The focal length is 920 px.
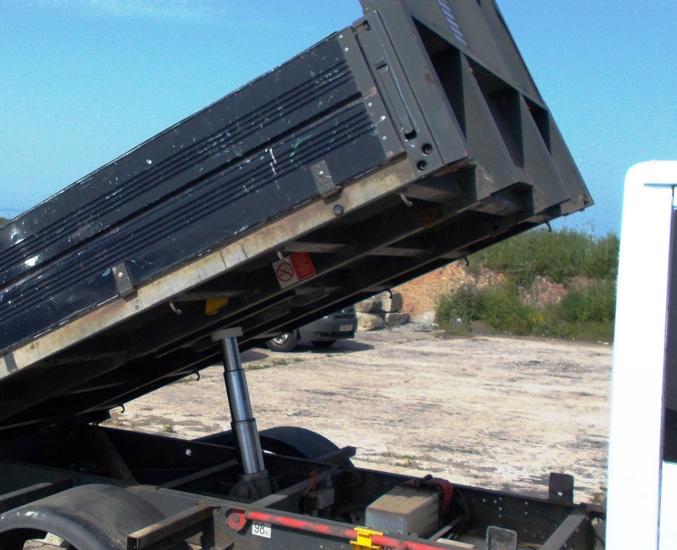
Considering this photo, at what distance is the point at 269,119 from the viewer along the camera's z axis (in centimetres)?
320

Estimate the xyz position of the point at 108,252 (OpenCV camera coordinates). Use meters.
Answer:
(-0.88, -0.08, 3.46)

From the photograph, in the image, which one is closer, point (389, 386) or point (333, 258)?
point (333, 258)

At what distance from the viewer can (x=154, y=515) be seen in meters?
3.81

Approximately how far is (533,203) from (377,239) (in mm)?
692

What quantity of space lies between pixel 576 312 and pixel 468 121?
63.5 feet

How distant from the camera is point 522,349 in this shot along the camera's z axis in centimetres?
1907

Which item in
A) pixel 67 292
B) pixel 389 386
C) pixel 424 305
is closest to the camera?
pixel 67 292

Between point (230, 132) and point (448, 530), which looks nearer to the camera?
point (230, 132)

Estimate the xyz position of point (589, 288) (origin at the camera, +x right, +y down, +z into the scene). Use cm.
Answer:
(604, 31, 2300)

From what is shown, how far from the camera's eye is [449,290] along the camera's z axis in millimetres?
25103

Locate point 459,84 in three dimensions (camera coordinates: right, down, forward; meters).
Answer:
(0.45, -0.71, 3.44)

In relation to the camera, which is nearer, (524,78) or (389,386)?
(524,78)

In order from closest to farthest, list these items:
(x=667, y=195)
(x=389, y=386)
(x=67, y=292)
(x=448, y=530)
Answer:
(x=667, y=195), (x=67, y=292), (x=448, y=530), (x=389, y=386)

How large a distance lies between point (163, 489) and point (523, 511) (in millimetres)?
1671

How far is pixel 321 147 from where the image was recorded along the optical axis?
3.13m

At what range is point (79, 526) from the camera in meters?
3.51

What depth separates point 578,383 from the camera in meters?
14.6

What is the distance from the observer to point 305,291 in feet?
14.6

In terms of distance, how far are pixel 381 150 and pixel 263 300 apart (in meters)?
1.16

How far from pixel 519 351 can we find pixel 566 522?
1492cm

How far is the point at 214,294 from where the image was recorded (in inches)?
148

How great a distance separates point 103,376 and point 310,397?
744 cm
